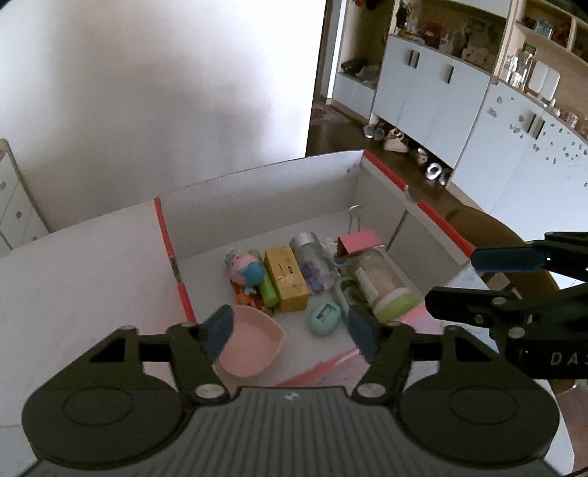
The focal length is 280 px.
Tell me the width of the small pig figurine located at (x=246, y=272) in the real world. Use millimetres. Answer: approximately 38 millimetres
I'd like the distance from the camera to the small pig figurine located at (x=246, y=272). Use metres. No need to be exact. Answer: approximately 0.28 metres
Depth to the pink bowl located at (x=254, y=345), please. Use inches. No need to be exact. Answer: approximately 11 inches
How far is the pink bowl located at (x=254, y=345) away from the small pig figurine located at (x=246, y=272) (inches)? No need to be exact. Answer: approximately 3 inches
